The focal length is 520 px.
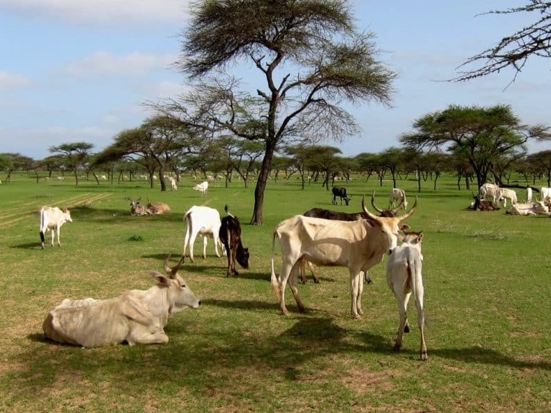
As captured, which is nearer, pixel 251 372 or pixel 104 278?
pixel 251 372

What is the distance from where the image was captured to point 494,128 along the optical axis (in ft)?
126

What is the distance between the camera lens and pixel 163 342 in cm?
659

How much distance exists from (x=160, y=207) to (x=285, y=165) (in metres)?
50.0

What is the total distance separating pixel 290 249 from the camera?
8.19m

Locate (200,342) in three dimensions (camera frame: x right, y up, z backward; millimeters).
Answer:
(-967, -1760, -6706)

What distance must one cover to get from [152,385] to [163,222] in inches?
643

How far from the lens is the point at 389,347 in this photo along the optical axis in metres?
6.38

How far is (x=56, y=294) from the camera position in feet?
29.8

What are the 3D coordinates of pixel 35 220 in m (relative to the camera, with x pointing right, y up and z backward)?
(-9.87, -0.59, -21.48)

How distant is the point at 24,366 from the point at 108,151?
47.7m

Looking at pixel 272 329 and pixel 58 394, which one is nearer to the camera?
pixel 58 394

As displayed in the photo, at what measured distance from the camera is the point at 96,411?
15.9ft

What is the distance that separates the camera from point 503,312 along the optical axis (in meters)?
7.93

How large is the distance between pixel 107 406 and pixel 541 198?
29.7 m

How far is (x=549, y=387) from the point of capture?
5169 mm

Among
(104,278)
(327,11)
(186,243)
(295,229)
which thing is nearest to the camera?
(295,229)

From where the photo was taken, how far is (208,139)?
21407 millimetres

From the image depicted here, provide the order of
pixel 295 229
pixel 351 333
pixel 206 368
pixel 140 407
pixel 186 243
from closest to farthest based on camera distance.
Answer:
pixel 140 407 < pixel 206 368 < pixel 351 333 < pixel 295 229 < pixel 186 243

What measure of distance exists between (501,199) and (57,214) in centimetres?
2472

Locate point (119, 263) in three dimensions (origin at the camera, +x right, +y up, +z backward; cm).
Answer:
(-361, -131, -1199)

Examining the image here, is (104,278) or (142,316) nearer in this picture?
(142,316)

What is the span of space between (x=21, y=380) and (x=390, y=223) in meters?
5.10
